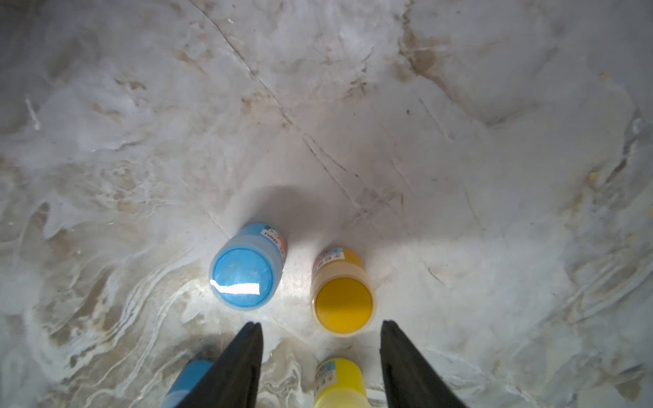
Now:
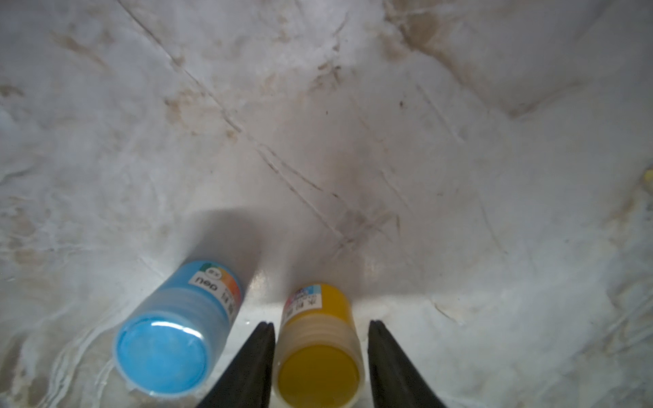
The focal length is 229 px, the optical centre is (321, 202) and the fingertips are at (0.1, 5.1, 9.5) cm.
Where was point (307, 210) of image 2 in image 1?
[335, 185]
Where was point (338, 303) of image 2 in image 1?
[355, 256]
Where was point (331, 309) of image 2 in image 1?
[351, 260]
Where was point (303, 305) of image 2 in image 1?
[331, 258]
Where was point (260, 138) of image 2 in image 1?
[305, 129]
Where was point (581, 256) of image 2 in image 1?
[543, 237]
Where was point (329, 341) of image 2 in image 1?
[352, 276]
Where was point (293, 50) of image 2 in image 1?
[334, 69]
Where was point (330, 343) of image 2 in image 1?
[353, 277]
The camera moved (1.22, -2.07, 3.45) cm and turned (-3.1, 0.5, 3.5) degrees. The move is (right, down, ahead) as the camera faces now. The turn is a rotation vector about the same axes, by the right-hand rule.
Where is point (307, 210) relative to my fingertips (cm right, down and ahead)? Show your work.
Same point in image 1: (335, 185)
Lens distortion: small
Corrected for the turn = (335, 185) rotated by (3.1, -0.5, -3.5) degrees = (332, 172)
Disparity in y = 172 − 210 = -38 px
Pixels from centre = 172 − 202 = -30 px
Depth = (focal length × move down − pixels from centre × move ahead) ÷ disparity = (229 × (-2.07) − (-30) × 3.45) ÷ (-38) = (-474.03 − (-103.5)) ÷ (-38) = -370.53 ÷ (-38) = 9.8 cm
Right of the camera = (x − centre x) × depth ÷ focal length = (307 − 321) × 9.8 ÷ 229 = -0.6 cm
Down from the camera = (y − centre y) × depth ÷ focal length = (210 − 202) × 9.8 ÷ 229 = 0.3 cm
Offset = (right, down, depth) − fingertips = (-0.6, 0.3, 9.8) − (0.1, 5.1, 9.5) = (-0.7, -4.8, 0.3) cm
If I closed now, would that point be between the fingertips? no
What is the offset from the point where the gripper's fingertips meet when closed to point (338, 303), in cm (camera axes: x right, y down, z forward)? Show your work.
Same point in image 1: (355, 256)
Lens distortion: small
Corrected for the turn = (355, 256) rotated by (3.1, -0.5, -3.5) degrees = (355, 241)
Disparity in y = 241 − 303 = -62 px
Pixels from centre = 241 − 202 = 39 px
Depth = (focal length × move down − pixels from centre × move ahead) ÷ disparity = (229 × (-2.07) − 39 × 3.45) ÷ (-62) = (-474.03 − 134.55) ÷ (-62) = -608.58 ÷ (-62) = 9.8 cm
Right of the camera ≈ 0.7 cm
Down from the camera ≈ 4.0 cm
Offset = (right, down, depth) − fingertips = (0.7, 4.0, 9.8) − (0.1, 5.1, 9.5) = (0.6, -1.1, 0.3) cm
If I closed now, would that point be between the fingertips? maybe
